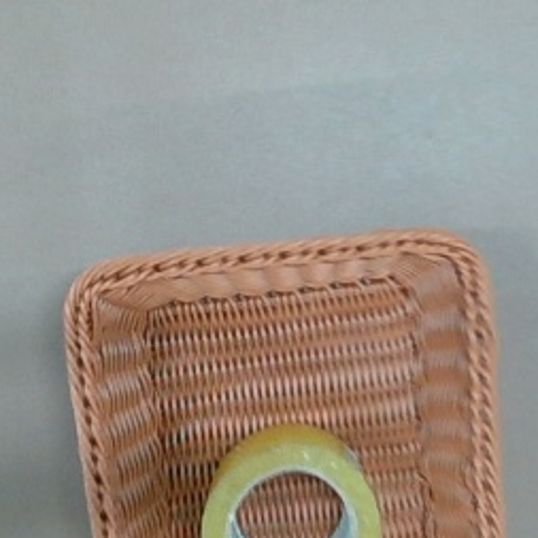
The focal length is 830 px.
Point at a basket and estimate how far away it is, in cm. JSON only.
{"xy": [360, 339], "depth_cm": 53.5}
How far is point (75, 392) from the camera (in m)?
0.48
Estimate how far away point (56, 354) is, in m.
0.52
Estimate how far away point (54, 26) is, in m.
0.49
